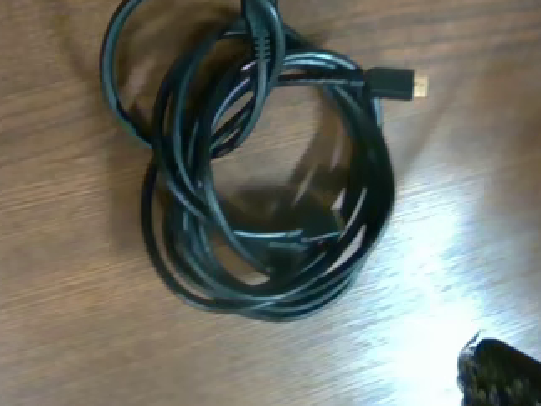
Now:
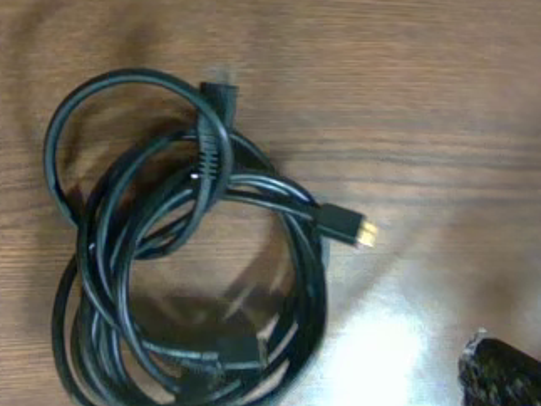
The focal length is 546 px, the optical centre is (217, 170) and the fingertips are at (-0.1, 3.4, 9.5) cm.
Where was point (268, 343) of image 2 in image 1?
[343, 212]
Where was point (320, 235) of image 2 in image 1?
[375, 100]
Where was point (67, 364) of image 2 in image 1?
[167, 268]
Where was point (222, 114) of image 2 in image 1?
out of view
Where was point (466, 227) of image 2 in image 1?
[501, 73]
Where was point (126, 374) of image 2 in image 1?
[220, 267]
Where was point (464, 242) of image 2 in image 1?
[502, 87]
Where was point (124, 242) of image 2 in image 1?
[198, 140]
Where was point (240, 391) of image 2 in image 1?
[327, 260]
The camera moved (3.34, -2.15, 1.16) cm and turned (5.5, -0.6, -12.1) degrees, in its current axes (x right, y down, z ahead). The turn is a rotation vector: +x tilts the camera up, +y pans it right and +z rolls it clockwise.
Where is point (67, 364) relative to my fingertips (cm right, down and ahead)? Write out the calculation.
Match in image 1: (167, 268)
Lens distortion: small
With the camera's turn undone = (167, 268) rotated by (-5.5, 0.6, 12.1) degrees = (146, 310)
Shift in x = 146 − 67 = 79 px
Pixels from centre = 146 − 217 = -71 px
Depth = (focal length × move right − pixels from centre × move ahead) ÷ shift = (546 × 3.34 − (-71) × 1.16) ÷ 79 = (1823.64 − (-82.36)) ÷ 79 = 1906 ÷ 79 = 24.1 cm
Right of the camera = (x − centre x) × depth ÷ focal length = (67 − 217) × 24.1 ÷ 546 = -6.6 cm
Down from the camera = (y − centre y) × depth ÷ focal length = (364 − 170) × 24.1 ÷ 546 = 8.6 cm
From the fingertips = (right, down, depth) − fingertips = (-6.6, 8.6, 24.1) − (-0.1, 3.4, 9.5) = (-6.5, 5.2, 14.6) cm
Would the fingertips close on that exact spot? no
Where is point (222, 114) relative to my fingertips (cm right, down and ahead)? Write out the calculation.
Match in image 1: out of view, so can't triangulate
Depth ≈ 21.6 cm
Right of the camera = (x − centre x) × depth ÷ focal length = (222 − 217) × 21.6 ÷ 546 = 0.2 cm
Down from the camera = (y − centre y) × depth ÷ focal length = (114 − 170) × 21.6 ÷ 546 = -2.2 cm
From the fingertips = (right, down, depth) − fingertips = (0.2, -2.2, 21.6) − (-0.1, 3.4, 9.5) = (0.3, -5.6, 12.1) cm
Would the fingertips close on that exact spot? no
